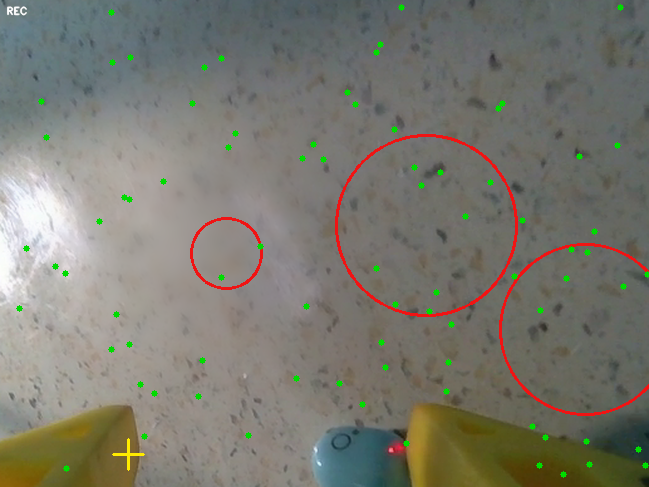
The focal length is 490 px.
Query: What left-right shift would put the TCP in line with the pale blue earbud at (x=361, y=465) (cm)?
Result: 1.8 cm right
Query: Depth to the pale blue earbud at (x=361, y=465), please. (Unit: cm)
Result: About 9.9 cm
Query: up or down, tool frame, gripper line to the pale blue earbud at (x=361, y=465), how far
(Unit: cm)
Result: 1.1 cm down
